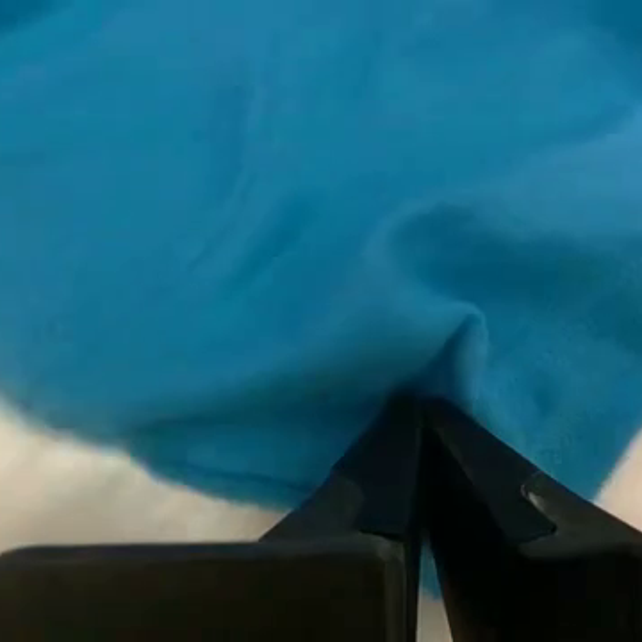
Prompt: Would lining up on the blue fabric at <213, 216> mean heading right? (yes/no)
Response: no

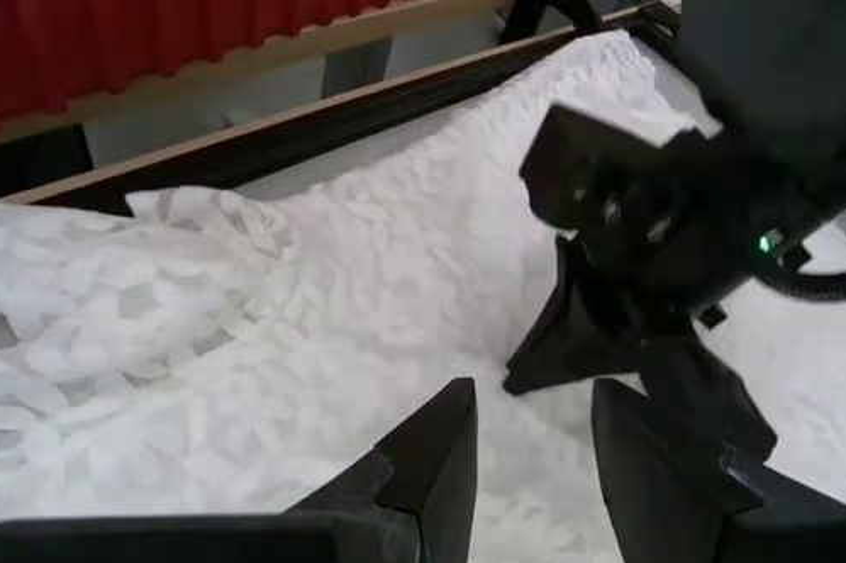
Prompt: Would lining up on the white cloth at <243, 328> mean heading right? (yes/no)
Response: no

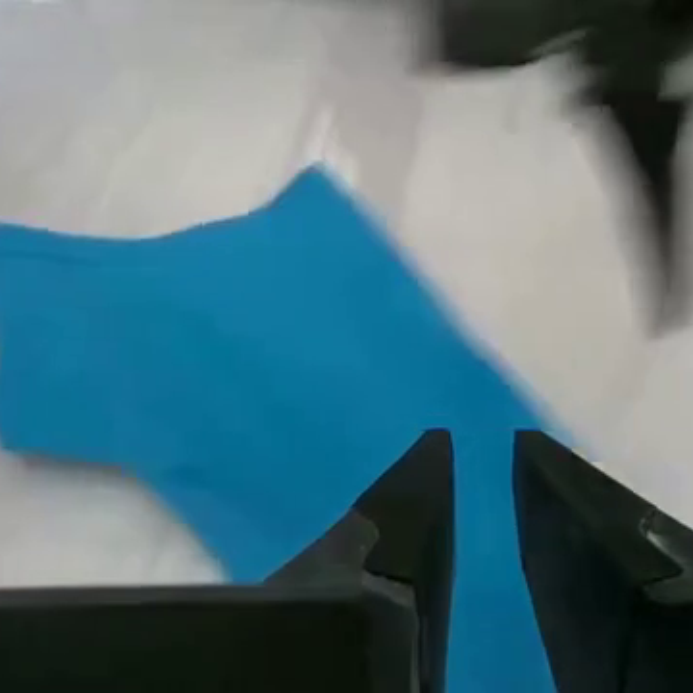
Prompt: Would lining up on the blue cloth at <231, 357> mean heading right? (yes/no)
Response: no

